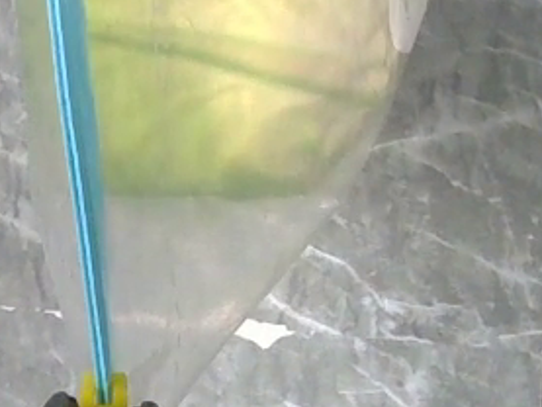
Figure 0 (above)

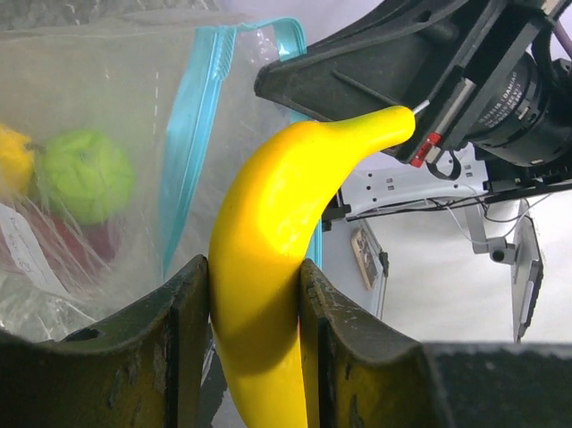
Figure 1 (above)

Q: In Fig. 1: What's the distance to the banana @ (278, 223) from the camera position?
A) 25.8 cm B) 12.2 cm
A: B) 12.2 cm
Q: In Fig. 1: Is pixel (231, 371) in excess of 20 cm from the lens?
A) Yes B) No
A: B) No
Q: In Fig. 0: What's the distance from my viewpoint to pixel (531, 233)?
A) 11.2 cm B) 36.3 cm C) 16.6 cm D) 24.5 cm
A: B) 36.3 cm
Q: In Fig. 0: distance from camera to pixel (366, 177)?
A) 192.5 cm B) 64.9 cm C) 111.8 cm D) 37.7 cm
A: D) 37.7 cm
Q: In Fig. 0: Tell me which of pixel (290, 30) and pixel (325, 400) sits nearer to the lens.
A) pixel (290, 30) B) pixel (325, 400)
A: A) pixel (290, 30)
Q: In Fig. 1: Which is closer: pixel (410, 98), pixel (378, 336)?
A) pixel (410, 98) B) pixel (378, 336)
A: B) pixel (378, 336)
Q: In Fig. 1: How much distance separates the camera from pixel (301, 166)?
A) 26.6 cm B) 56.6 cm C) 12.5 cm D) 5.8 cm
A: C) 12.5 cm
